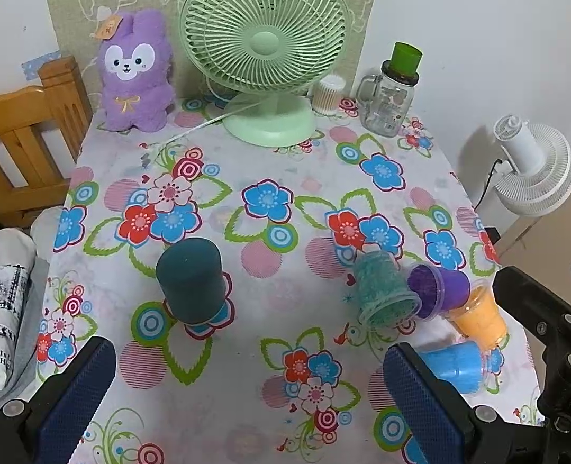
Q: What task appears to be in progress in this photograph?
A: The gripper appears to be about to pick up or arrange the cups on the table.
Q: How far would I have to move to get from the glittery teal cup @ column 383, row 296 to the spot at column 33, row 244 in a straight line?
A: about 68 centimeters
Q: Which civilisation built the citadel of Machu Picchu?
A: The Inca civilisation built Machu Picchu.
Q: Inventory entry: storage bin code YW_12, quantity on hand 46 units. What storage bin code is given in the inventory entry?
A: YW_12
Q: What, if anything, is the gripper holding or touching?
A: Nothing visible
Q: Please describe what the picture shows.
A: The picture shows a gripper above a table with a floral cloth, on which there are several coloured cups, a green fan, a purple plush toy and a clear jar with a green lid.
